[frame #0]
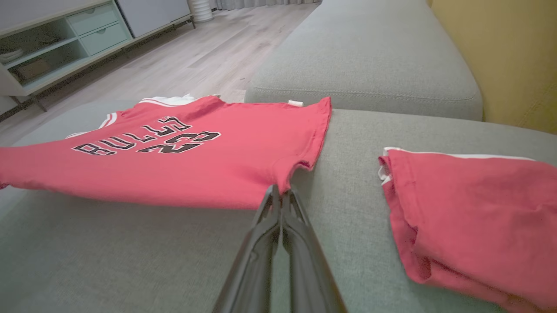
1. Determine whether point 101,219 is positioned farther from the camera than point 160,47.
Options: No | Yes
No
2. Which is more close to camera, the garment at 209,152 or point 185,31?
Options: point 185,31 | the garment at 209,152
the garment at 209,152
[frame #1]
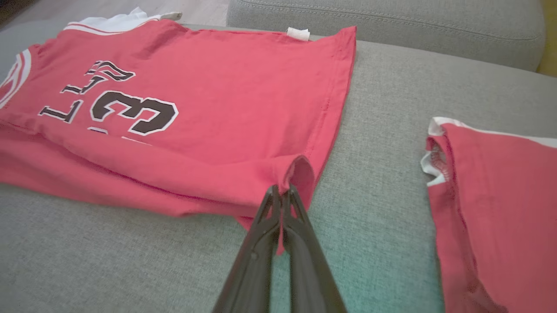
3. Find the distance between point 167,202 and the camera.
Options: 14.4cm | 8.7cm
14.4cm
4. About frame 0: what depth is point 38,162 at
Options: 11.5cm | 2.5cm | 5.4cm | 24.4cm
24.4cm
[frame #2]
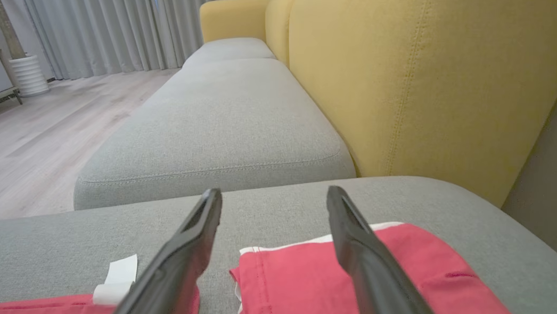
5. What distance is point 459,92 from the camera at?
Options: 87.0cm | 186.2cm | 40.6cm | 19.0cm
40.6cm
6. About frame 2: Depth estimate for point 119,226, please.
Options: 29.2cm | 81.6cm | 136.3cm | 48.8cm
29.2cm
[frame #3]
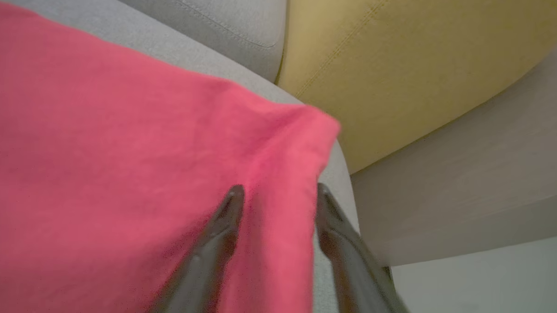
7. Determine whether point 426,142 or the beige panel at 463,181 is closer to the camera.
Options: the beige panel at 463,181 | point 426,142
the beige panel at 463,181
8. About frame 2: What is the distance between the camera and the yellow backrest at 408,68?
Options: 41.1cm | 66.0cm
41.1cm
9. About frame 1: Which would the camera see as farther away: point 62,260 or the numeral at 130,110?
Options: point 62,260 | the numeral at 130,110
the numeral at 130,110
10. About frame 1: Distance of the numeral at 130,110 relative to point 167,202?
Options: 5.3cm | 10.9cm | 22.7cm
10.9cm
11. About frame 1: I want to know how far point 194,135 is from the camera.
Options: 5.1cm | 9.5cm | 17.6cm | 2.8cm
17.6cm
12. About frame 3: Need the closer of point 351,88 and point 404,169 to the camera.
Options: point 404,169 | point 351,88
point 351,88
